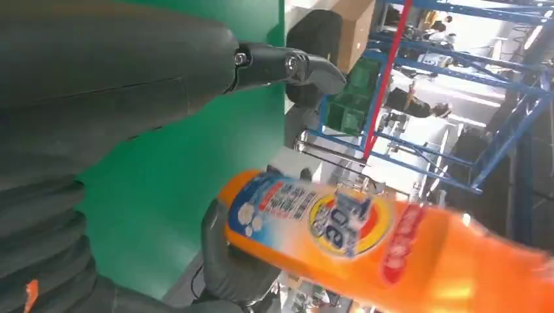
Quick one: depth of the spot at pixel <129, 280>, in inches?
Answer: 22.2
